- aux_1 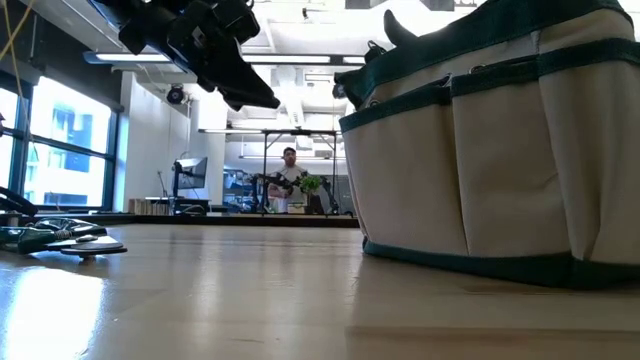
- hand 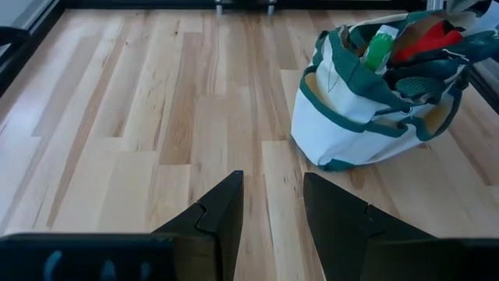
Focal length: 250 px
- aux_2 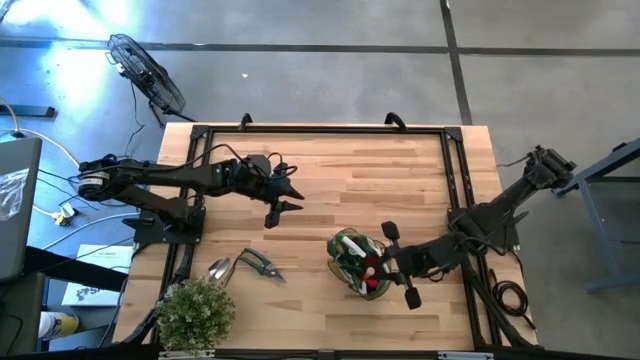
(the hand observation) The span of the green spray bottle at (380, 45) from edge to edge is 1.8 centimeters.
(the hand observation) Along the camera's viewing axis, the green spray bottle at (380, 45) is 19.4 centimeters out.
